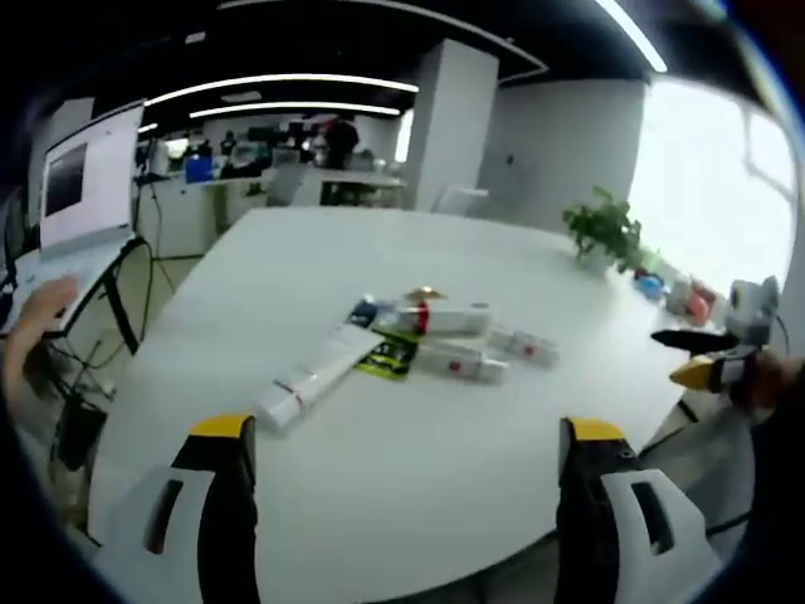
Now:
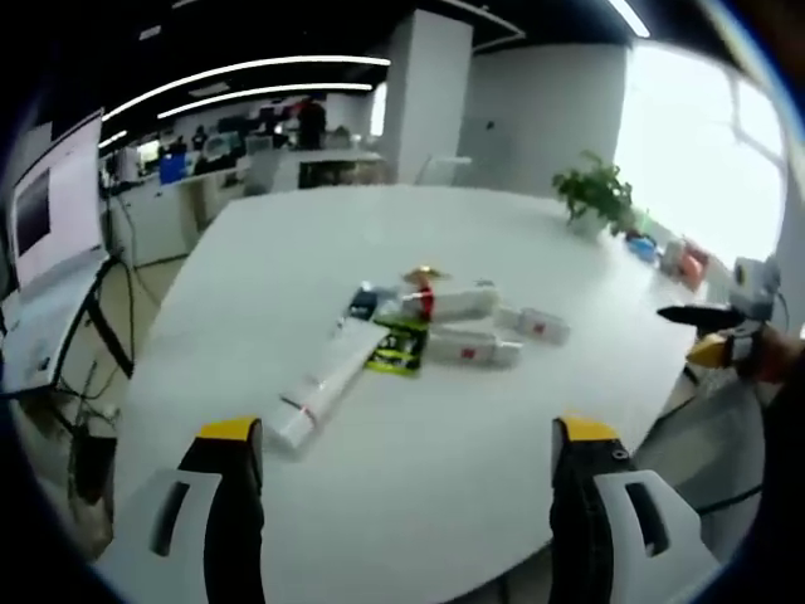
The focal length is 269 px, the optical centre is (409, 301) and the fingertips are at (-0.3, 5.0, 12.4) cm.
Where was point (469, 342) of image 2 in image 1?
[456, 357]
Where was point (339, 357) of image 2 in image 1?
[332, 356]
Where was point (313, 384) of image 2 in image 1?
[306, 373]
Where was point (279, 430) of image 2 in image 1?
[269, 410]
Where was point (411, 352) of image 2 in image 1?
[402, 360]
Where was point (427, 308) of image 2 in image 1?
[422, 323]
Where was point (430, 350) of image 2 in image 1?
[419, 360]
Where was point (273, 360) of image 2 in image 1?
[273, 352]
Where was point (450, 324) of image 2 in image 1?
[442, 339]
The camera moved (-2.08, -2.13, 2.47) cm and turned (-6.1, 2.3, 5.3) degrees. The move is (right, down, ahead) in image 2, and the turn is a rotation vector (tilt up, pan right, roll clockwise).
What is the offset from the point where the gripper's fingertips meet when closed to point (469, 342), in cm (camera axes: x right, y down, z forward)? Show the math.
Same point in image 1: (456, 357)
Lens distortion: small
Corrected for the turn = (456, 357) rotated by (6.1, -2.3, -5.3) degrees = (448, 323)
Shift in x = 448 − 469 = -21 px
Pixels from centre = 448 − 409 = 39 px
Depth = (focal length × move right − pixels from centre × move ahead) ÷ shift = (269 × (-2.08) − 39 × 2.47) ÷ (-21) = (-559.52 − 96.33) ÷ (-21) = -655.85 ÷ (-21) = 31.2 cm
Right of the camera ≈ 7.2 cm
Down from the camera ≈ 4.9 cm
Offset = (right, down, depth) − fingertips = (7.2, 4.9, 31.2) − (-0.3, 5.0, 12.4) = (7.5, -0.1, 18.8) cm
Between the fingers? no
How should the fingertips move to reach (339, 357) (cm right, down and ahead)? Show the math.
Same point in image 1: (332, 356)
Lens distortion: small
Corrected for the turn = (332, 356) rotated by (6.1, -2.3, -5.3) degrees = (326, 334)
Shift in y = 334 − 357 = -23 px
Pixels from centre = 334 − 301 = 33 px
Depth = (focal length × move down − pixels from centre × move ahead) ÷ shift = (269 × (-2.13) − 33 × 2.47) ÷ (-23) = (-572.97 − 81.51) ÷ (-23) = -654.48 ÷ (-23) = 28.5 cm
Right of the camera ≈ -7.7 cm
Down from the camera ≈ 6.2 cm
Offset = (right, down, depth) − fingertips = (-7.7, 6.2, 28.5) − (-0.3, 5.0, 12.4) = (-7.4, 1.2, 16.1) cm
Between the fingers? no
